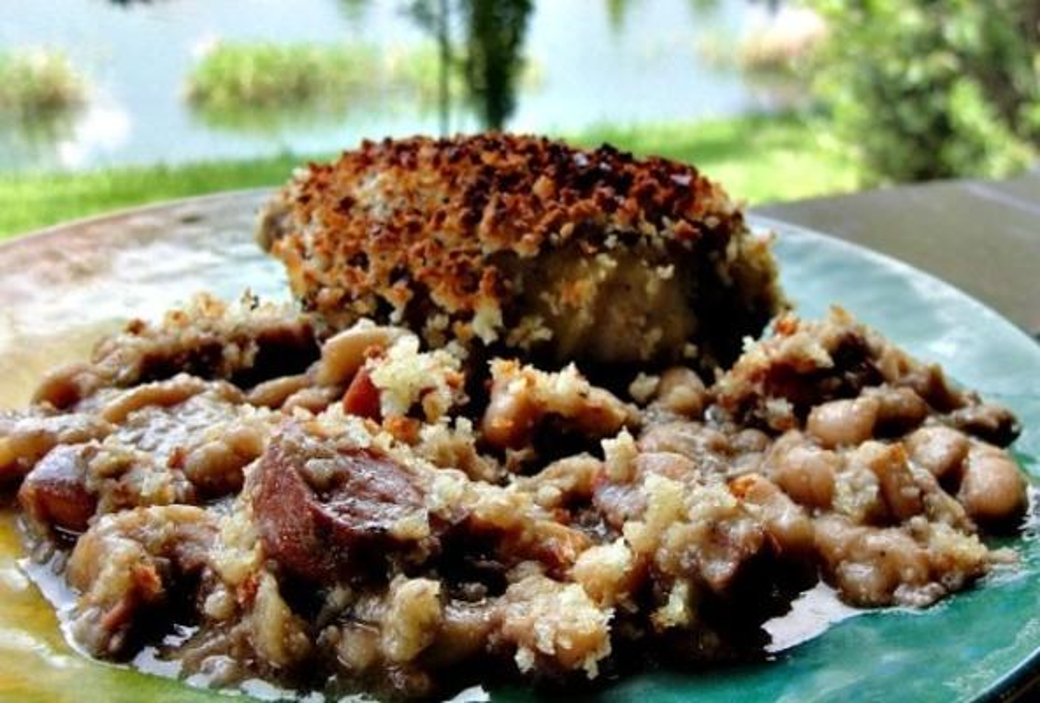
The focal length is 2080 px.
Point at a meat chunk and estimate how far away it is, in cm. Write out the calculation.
Pixel: (336, 508)
Opposite edges: (257, 489), (434, 538)
Size in pixels = √((434 − 257)² + (538 − 489)²) = 184 px
True size ≈ 3.2 cm
Distance = focal length × true size ÷ size in pixels = 2080 × 3.2 ÷ 184 = 36.2 cm
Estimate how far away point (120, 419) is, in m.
0.396
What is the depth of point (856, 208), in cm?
54.6
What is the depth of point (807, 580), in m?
0.373
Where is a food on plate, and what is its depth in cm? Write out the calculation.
Pixel: (527, 248)
Opposite edges: (264, 217), (773, 280)
Size in pixels = √((773 − 264)² + (280 − 217)²) = 513 px
True size ≈ 10.3 cm
Distance = focal length × true size ÷ size in pixels = 2080 × 10.3 ÷ 513 = 41.8 cm
